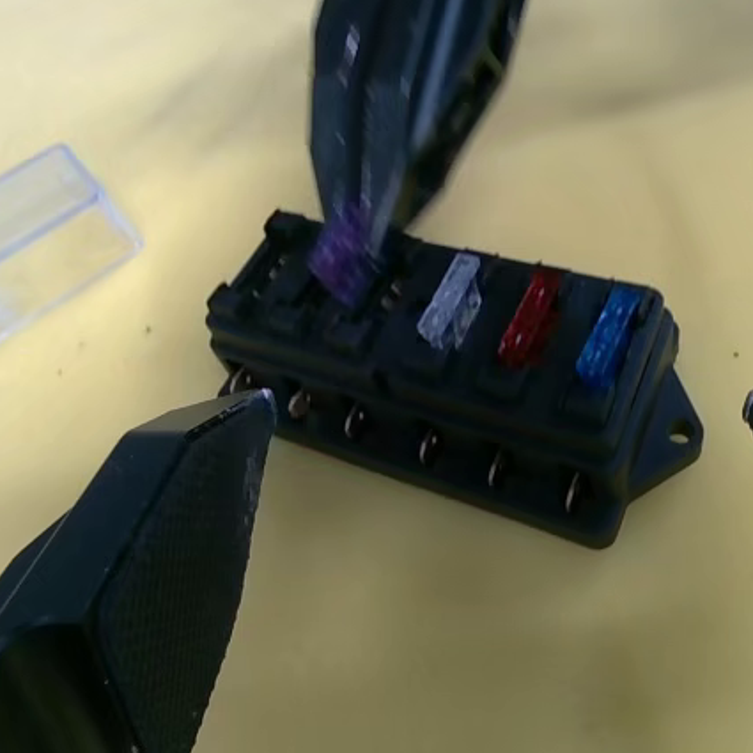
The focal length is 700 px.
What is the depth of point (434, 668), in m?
0.13
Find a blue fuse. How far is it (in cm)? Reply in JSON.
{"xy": [599, 358], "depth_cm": 12.6}
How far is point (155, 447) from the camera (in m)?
0.07
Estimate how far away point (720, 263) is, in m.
0.17
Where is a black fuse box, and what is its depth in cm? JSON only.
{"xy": [553, 454], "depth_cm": 12.8}
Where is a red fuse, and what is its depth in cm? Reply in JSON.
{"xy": [525, 339], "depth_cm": 13.1}
